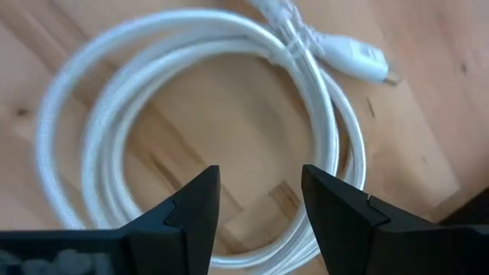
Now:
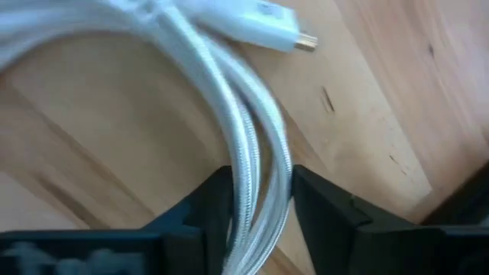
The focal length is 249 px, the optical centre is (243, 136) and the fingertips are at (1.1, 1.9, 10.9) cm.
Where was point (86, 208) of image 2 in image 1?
[180, 182]
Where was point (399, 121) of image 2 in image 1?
[432, 129]
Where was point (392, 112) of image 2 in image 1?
[425, 121]
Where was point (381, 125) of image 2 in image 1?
[415, 131]
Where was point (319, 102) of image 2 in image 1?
[363, 109]
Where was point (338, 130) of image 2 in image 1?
[377, 133]
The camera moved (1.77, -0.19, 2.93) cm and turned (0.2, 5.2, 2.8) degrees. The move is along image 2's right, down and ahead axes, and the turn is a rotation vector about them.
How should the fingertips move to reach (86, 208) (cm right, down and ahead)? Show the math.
Same point in image 1: (180, 182)
Lens distortion: small
Corrected for the turn = (180, 182) rotated by (-0.2, -5.2, -2.8) degrees = (158, 188)
Parallax in x = 158 − 86 = 72 px
Pixels from centre = 158 − 243 = -85 px
Depth = (focal length × move right − pixels from centre × move ahead) ÷ parallax = (249 × 1.77 − (-85) × 2.93) ÷ 72 = (440.73 − (-249.05)) ÷ 72 = 689.78 ÷ 72 = 9.6 cm
Right of the camera = (x − centre x) × depth ÷ focal length = (86 − 243) × 9.6 ÷ 249 = -6.1 cm
Down from the camera = (y − centre y) × depth ÷ focal length = (208 − 136) × 9.6 ÷ 249 = 2.8 cm
Offset = (right, down, depth) − fingertips = (-6.1, 2.8, 9.6) − (1.1, 1.9, 10.9) = (-7.2, 0.9, -1.3) cm
Between the fingers? no
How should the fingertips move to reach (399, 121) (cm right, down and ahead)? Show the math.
Same point in image 1: (432, 129)
Lens distortion: small
Corrected for the turn = (432, 129) rotated by (-0.2, -5.2, -2.8) degrees = (398, 122)
Parallax in x = 398 − 399 = -1 px, too small to triangulate
Depth by eye ≈ 11.8 cm
Right of the camera = (x − centre x) × depth ÷ focal length = (399 − 243) × 11.8 ÷ 249 = 7.4 cm
Down from the camera = (y − centre y) × depth ÷ focal length = (121 − 136) × 11.8 ÷ 249 = -0.7 cm
Offset = (right, down, depth) − fingertips = (7.4, -0.7, 11.8) − (1.1, 1.9, 10.9) = (6.3, -2.6, 0.9) cm
Between the fingers? no
